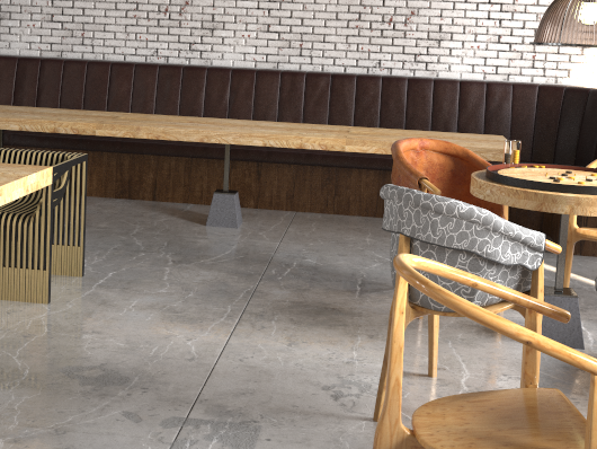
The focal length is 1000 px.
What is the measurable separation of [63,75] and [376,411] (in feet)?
19.0

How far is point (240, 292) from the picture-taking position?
18.7ft

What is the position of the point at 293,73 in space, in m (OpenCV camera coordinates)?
(-0.04, -1.31, 8.64)

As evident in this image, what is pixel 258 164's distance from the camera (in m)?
8.28

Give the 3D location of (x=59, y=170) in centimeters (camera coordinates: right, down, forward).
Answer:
(-126, -28, 521)

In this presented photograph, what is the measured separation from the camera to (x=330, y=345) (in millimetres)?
4855

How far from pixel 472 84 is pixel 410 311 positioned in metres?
4.94

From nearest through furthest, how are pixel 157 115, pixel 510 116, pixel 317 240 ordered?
pixel 317 240
pixel 157 115
pixel 510 116

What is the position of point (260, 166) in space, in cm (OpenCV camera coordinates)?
(-31, -48, 828)

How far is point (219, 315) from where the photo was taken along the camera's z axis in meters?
5.23

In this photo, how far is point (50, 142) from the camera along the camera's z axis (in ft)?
27.5

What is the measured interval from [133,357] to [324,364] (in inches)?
33.8

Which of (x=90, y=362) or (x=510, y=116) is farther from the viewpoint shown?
(x=510, y=116)

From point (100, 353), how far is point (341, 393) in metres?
1.11

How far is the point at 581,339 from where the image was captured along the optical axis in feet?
16.6

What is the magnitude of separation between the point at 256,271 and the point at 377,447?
3526 mm

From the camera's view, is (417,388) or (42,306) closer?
(417,388)

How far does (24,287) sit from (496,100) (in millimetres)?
4717

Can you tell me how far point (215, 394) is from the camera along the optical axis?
4129 mm

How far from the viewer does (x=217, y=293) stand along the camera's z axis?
564 cm

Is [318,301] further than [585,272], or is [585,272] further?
[585,272]

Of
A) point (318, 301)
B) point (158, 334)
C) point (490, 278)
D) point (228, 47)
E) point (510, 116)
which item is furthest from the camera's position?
point (228, 47)

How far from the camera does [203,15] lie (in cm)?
907
